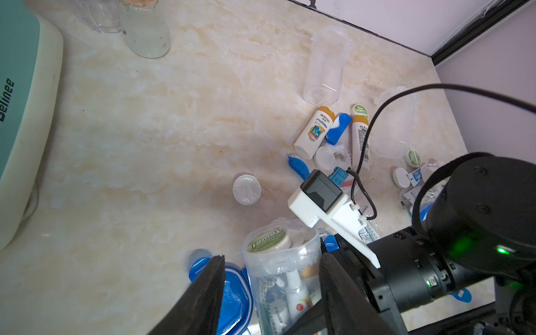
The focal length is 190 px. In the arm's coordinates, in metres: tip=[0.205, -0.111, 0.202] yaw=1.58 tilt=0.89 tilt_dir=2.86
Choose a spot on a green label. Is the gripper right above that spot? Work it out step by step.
Green label: at (268, 239)
Spot straight below the gripper: (223, 249)
Error right in the picture ≈ 0.027 m
Error up in the picture ≈ 0.012 m
Picture right, in the arm's axes = (cos(yaw), sin(yaw)) = (cos(1.58), sin(1.58)) = (-0.009, 1.000)
Picture up, in the arm's axes = (-sin(yaw), cos(yaw)) = (-1.000, -0.009)
Move = error right × picture right + error up × picture up = 0.027 × (-0.009, 1.000) + 0.012 × (-1.000, -0.009) = (-0.012, 0.027) m
New position = tip + move = (0.205, -0.111) + (-0.012, 0.027) = (0.193, -0.084) m
Distance to move = √((-0.012)² + 0.027²) = 0.030 m
Lined up (within 0.02 m)? 0.030 ≥ 0.02, so no
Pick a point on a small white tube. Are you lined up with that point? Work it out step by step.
Small white tube: at (296, 293)
Spot straight below the gripper: (223, 249)
Error right in the picture ≈ 0.047 m
Error up in the picture ≈ -0.027 m
Picture right, in the arm's axes = (cos(yaw), sin(yaw)) = (cos(1.58), sin(1.58)) = (-0.009, 1.000)
Picture up, in the arm's axes = (-sin(yaw), cos(yaw)) = (-1.000, -0.009)
Move = error right × picture right + error up × picture up = 0.047 × (-0.009, 1.000) + (-0.027) × (-1.000, -0.009) = (0.027, 0.047) m
New position = tip + move = (0.205, -0.111) + (0.027, 0.047) = (0.232, -0.064) m
Distance to move = √(0.027² + 0.047²) = 0.054 m
Lined up (within 0.02 m)? 0.054 ≥ 0.02, so no
